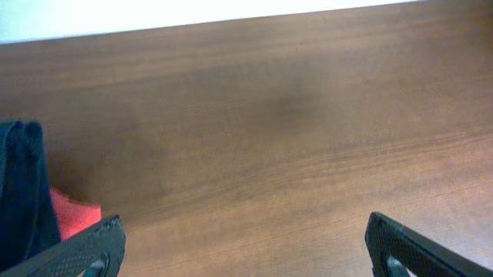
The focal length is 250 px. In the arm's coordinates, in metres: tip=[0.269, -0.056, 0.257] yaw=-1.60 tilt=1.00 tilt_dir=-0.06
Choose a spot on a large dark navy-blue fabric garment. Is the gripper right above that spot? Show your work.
Large dark navy-blue fabric garment: pixel (29, 235)
Going straight down, the gripper lands at: (233, 270)
Error right in the picture ~ -0.188 m
Error up in the picture ~ 0.020 m
Picture right, in the arm's axes = (cos(yaw), sin(yaw)) = (cos(-1.60), sin(-1.60)) = (-0.029, -1.000)
Picture up, in the arm's axes = (-sin(yaw), cos(yaw)) = (1.000, -0.029)
Move = error right * picture right + error up * picture up = -0.188 * (-0.029, -1.000) + 0.020 * (1.000, -0.029) = (0.025, 0.187) m
Goal = tip + move = (0.269, -0.056) + (0.025, 0.187) = (0.294, 0.131) m
Distance to move = sqrt(0.025**2 + 0.187**2) = 0.189 m
Lined up (within 0.02 m)? 0.189 >= 0.02, so no
